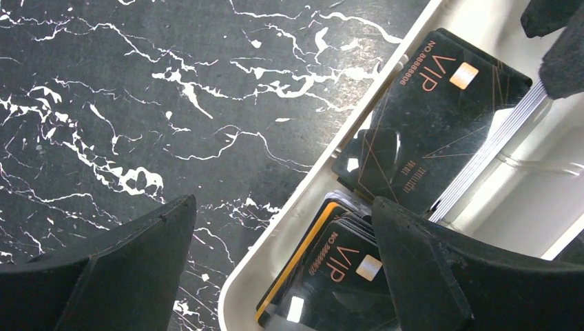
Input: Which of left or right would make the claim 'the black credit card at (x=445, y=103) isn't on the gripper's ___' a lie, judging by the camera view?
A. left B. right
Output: B
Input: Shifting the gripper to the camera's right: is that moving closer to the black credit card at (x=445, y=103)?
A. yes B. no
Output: A
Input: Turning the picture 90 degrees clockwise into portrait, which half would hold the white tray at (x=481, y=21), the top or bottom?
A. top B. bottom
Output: B
